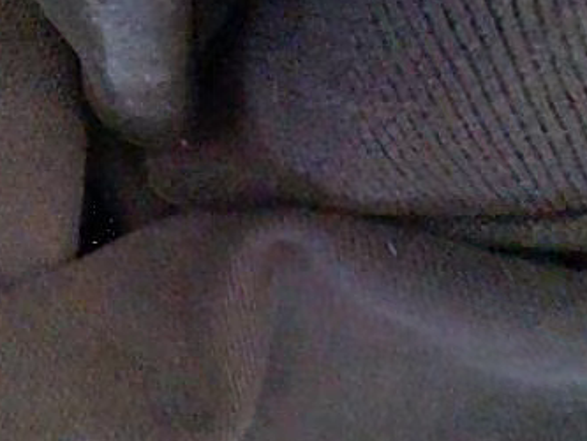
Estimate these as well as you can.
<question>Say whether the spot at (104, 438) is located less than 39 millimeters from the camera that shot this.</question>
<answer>no</answer>
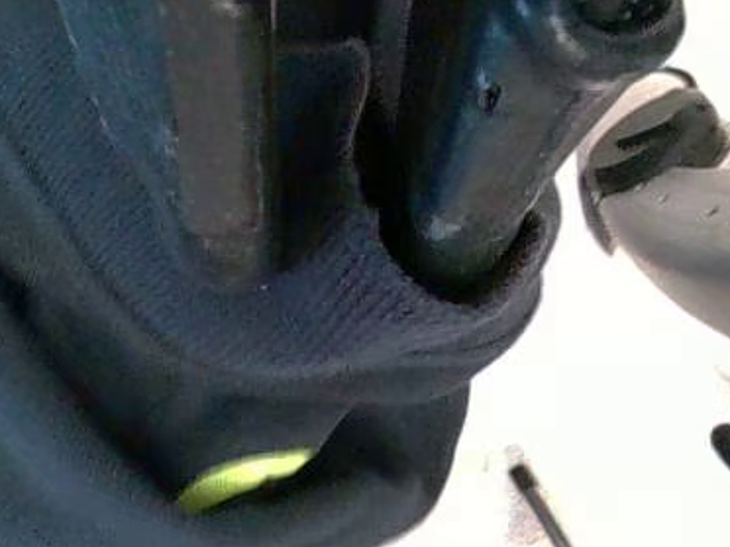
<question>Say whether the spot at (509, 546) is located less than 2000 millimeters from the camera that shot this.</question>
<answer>yes</answer>
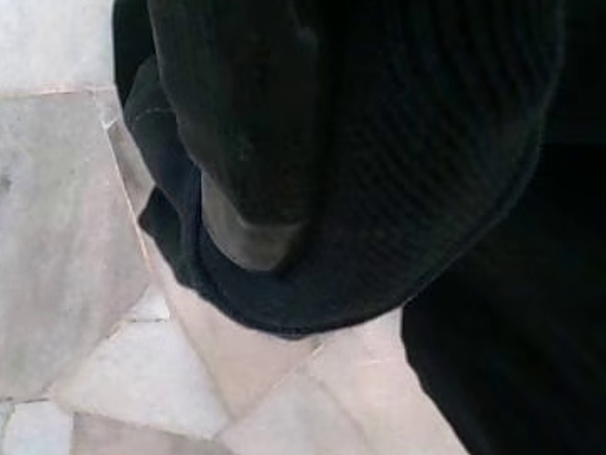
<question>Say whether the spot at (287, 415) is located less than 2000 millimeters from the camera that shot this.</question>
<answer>yes</answer>
